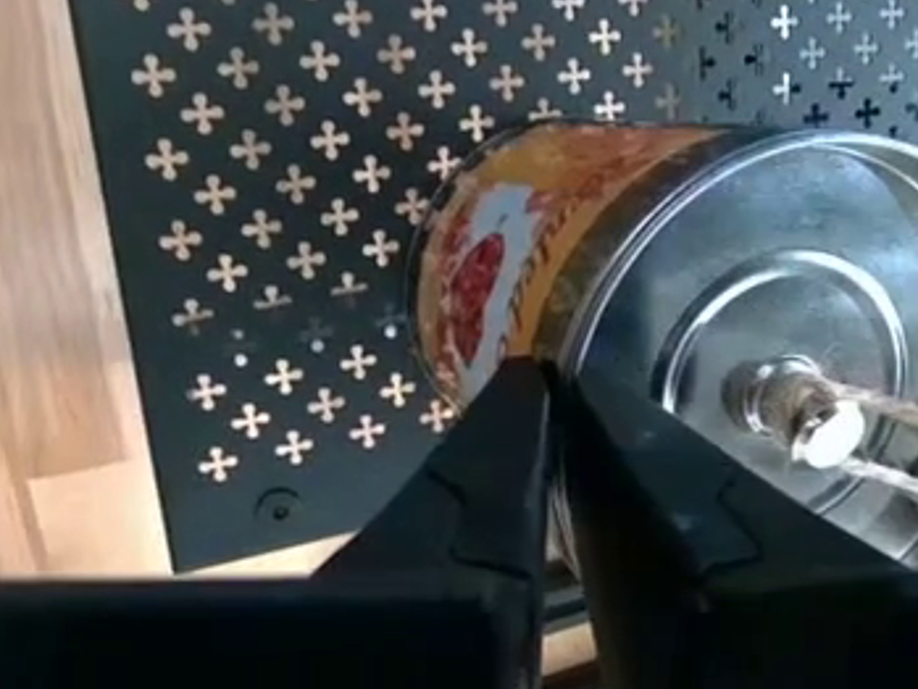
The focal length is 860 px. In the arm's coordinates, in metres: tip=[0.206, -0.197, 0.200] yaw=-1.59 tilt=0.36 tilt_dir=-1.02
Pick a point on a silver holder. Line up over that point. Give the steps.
Silver holder: at (732, 308)
Where the gripper would land: (488, 330)
Gap right in the picture: about 0.026 m
Gap up in the picture: about 0.008 m
Picture right, in the arm's axes = (cos(yaw), sin(yaw)) = (cos(-1.59), sin(-1.59)) = (-0.019, -1.000)
Picture up, in the arm's axes = (-sin(yaw), cos(yaw)) = (1.000, -0.019)
Move = gap right * picture right + gap up * picture up = 0.026 * (-0.019, -1.000) + 0.008 * (1.000, -0.019) = (0.008, -0.026) m
Goal = tip + move = (0.206, -0.197) + (0.008, -0.026) = (0.214, -0.223) m
Distance to move = sqrt(0.008^2 + (-0.026)^2) = 0.027 m
Lined up already (within 0.02 m)? 0.027 >= 0.02, so no
